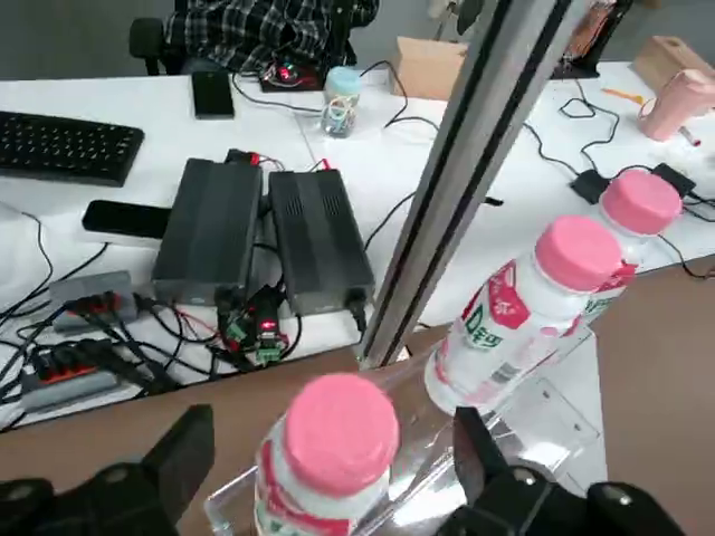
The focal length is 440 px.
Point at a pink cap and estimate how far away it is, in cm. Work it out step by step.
Pixel: (341, 438)
Edge pixels: (341, 374), (341, 496)
Span in the image = 496 - 374 = 122 px
Actual span ≈ 3.9 cm
Depth = focal length × actual span / span in the image = 440 × 3.9 / 122 = 14.1 cm
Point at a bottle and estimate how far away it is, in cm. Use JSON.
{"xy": [324, 460], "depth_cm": 13.8}
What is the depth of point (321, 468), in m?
0.137
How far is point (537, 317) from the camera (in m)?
0.243
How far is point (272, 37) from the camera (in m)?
1.217
